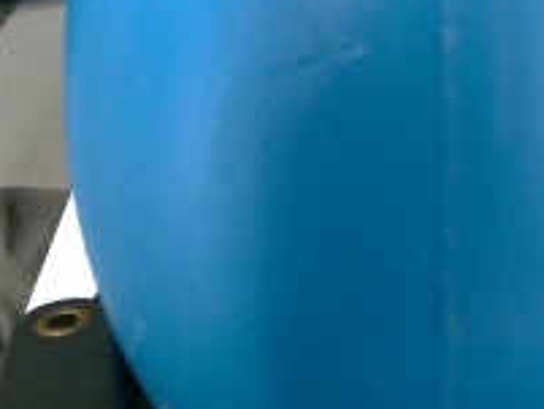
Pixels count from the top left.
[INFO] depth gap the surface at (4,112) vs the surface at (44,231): 81.7cm
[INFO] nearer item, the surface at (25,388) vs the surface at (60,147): the surface at (25,388)
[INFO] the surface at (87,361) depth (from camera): 6.9cm
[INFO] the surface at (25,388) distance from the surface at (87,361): 0.7cm
